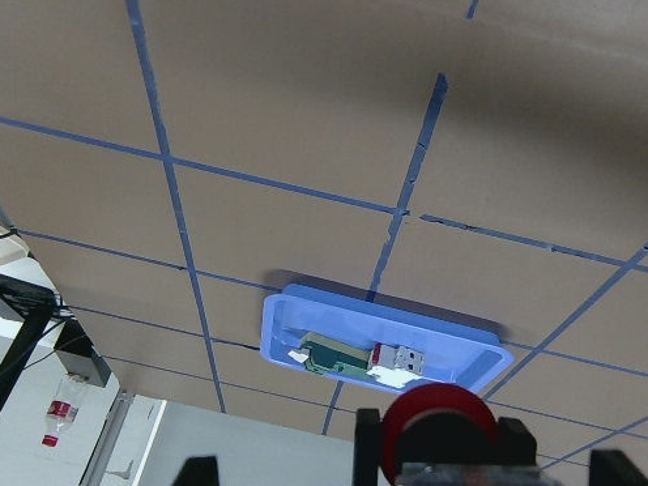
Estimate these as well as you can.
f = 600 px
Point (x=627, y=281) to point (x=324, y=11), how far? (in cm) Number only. 42.9
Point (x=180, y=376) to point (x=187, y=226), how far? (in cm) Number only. 61.5
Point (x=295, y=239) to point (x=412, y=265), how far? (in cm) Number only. 13.7
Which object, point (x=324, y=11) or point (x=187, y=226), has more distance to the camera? point (x=187, y=226)
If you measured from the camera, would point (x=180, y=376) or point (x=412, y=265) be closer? point (x=412, y=265)
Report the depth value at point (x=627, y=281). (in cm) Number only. 62.2
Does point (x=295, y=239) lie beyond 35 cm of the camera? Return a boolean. true
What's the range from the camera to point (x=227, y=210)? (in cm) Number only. 67.4
